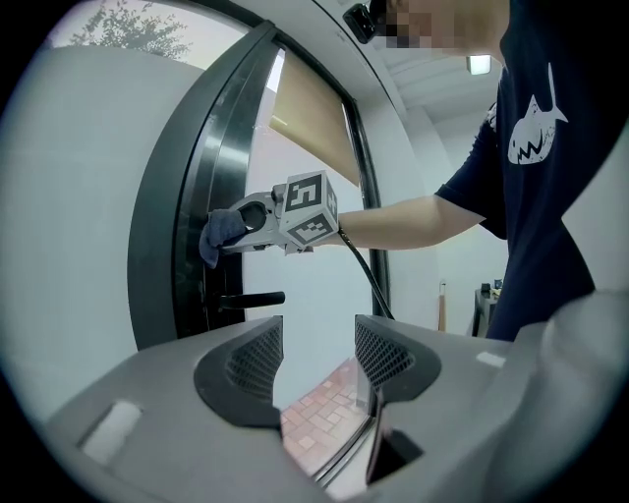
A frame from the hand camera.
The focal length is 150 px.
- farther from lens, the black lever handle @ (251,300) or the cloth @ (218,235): the black lever handle
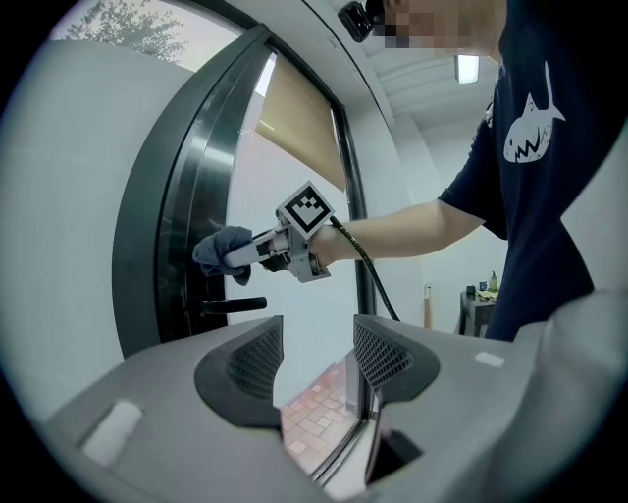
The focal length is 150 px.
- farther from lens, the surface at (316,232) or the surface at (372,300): the surface at (372,300)
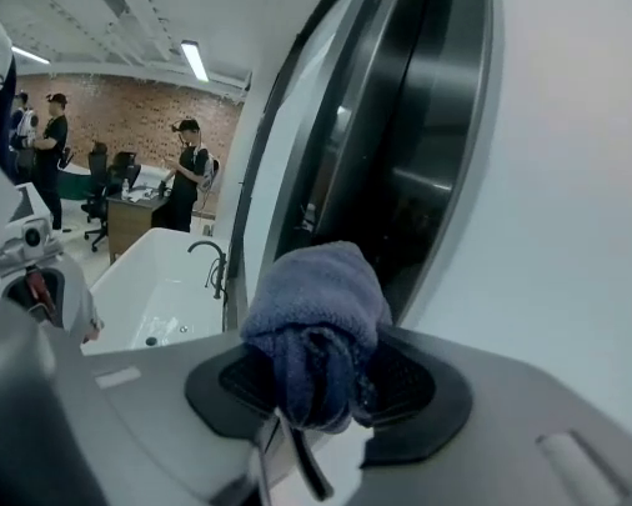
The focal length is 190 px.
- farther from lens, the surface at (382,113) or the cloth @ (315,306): the surface at (382,113)
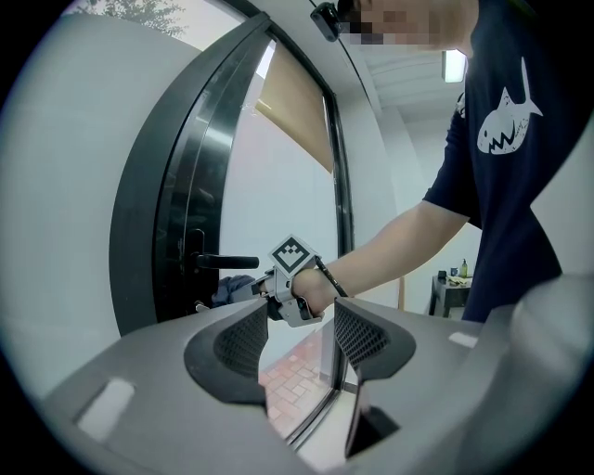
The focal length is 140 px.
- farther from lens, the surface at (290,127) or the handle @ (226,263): the surface at (290,127)
